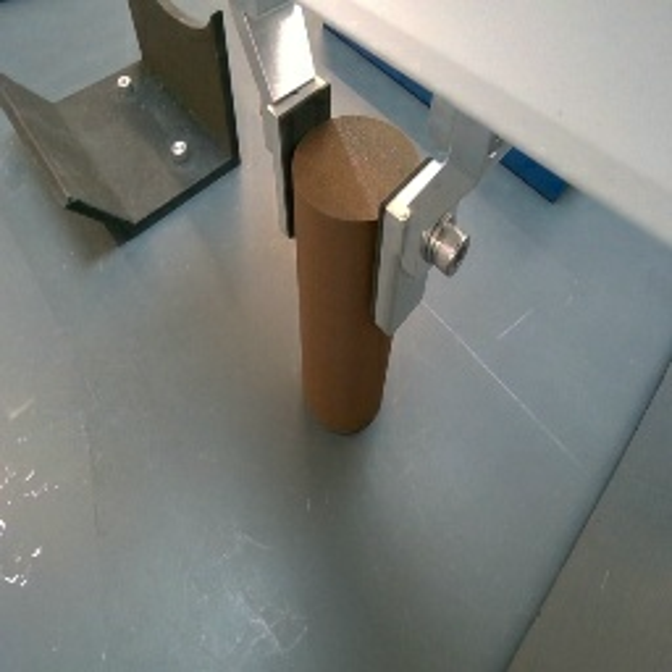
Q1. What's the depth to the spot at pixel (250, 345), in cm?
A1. 21.7 centimetres.

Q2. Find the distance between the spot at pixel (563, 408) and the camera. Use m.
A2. Looks like 0.208 metres.

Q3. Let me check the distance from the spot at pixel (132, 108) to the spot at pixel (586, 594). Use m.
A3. Looks like 0.336 metres.

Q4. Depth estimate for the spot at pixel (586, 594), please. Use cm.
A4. Its depth is about 15.6 centimetres.

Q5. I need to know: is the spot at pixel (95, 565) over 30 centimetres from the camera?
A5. No.

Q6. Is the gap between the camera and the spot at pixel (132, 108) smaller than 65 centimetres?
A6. Yes.

